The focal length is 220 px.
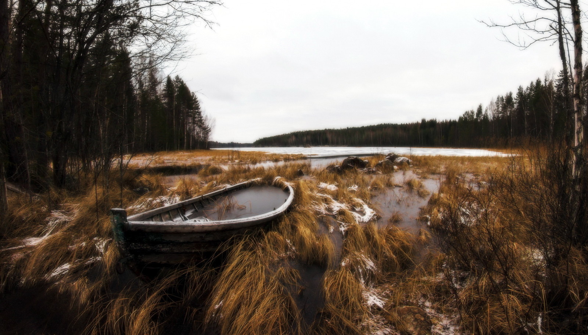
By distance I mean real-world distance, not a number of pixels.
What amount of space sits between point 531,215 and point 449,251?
108 cm

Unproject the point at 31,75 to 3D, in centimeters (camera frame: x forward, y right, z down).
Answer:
(531, -639, -224)

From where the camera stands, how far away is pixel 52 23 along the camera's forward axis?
4996mm

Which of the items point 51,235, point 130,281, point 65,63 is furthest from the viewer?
point 65,63

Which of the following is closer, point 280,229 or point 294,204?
point 280,229

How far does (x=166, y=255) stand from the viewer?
280 cm

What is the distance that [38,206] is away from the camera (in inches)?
175

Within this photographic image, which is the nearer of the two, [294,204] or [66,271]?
[66,271]

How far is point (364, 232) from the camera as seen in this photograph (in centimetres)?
415

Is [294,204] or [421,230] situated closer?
[421,230]

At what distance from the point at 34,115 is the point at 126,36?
15.2ft

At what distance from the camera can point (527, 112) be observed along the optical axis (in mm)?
29297

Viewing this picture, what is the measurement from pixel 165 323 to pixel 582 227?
4.86 m

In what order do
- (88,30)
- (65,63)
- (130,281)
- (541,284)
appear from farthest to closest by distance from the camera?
(65,63) > (88,30) > (130,281) > (541,284)

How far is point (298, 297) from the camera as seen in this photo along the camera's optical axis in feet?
8.99

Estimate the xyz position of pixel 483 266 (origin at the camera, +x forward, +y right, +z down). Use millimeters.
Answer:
(2406, 2090, 1094)

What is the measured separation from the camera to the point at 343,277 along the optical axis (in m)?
2.81

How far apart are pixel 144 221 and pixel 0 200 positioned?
11.7ft

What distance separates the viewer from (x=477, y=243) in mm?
2764

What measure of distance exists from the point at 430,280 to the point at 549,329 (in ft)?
3.27

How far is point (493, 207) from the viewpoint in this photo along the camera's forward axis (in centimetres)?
433

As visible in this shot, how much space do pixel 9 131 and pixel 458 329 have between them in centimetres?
871

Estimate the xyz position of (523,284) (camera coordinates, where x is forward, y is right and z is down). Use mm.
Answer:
(2068, 2176, 1108)
